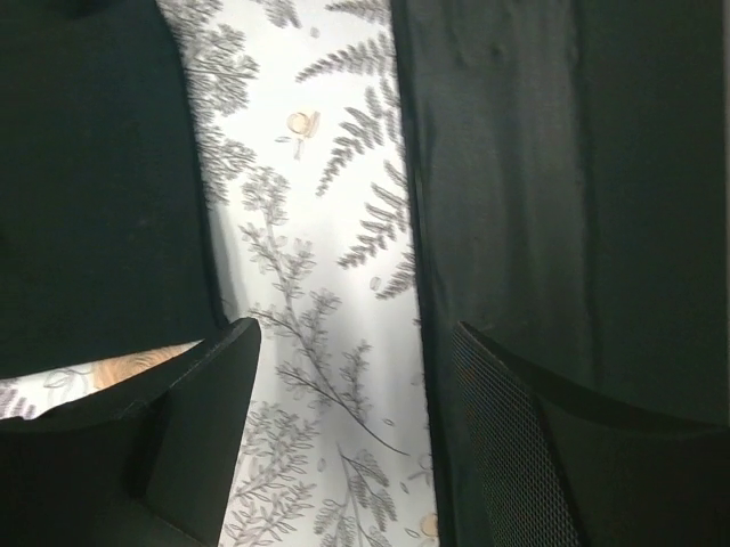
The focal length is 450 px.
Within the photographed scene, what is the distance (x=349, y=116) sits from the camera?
16.9cm

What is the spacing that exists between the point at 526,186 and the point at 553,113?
2.9 cm

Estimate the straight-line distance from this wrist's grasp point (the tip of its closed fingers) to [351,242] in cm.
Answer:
4.1

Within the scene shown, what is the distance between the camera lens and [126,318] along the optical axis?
0.175 meters

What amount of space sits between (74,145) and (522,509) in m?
0.187

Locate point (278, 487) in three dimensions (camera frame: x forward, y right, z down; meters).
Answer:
(0.186, -0.032, 0.088)

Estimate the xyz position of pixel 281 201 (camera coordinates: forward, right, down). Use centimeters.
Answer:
(17.3, -2.9, -3.0)

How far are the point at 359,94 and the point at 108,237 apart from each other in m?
0.111

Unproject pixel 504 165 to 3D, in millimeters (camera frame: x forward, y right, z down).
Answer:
(172, 57, -43)

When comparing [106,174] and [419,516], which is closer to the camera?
[106,174]

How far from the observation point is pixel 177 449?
8.5 cm

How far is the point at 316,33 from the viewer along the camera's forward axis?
0.166m

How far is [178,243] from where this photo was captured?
172mm

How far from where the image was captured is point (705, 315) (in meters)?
0.180

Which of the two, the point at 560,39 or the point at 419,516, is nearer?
the point at 560,39

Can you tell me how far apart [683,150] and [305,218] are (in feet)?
0.491

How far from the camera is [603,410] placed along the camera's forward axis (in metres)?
0.075

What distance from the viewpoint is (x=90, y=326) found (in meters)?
0.175

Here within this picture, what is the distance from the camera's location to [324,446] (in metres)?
0.185

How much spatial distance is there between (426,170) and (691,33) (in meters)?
0.112

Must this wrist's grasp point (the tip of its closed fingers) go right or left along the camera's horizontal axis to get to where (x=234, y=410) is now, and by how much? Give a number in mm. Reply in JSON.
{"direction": "left", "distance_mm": 32}

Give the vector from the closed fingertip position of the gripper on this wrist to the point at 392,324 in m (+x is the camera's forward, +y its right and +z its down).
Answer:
(0.030, 0.016, 0.001)

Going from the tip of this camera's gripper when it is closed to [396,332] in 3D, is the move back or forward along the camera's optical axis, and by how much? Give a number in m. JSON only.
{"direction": "forward", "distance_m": 0.030}

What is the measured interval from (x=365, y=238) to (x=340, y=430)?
0.260 feet
